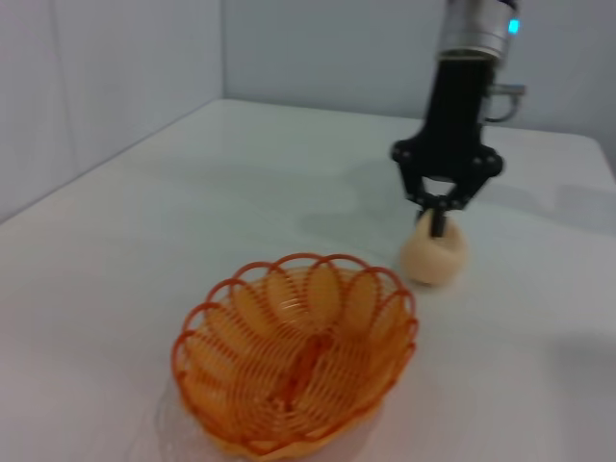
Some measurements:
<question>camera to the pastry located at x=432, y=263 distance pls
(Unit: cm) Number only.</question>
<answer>47.2</answer>
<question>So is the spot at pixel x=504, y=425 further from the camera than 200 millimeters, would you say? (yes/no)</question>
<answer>yes</answer>
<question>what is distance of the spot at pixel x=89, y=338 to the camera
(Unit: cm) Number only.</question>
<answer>41.4</answer>
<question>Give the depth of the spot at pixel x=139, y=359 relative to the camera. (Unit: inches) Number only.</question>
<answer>15.6</answer>
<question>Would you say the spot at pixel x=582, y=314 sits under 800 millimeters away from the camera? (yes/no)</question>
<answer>yes</answer>
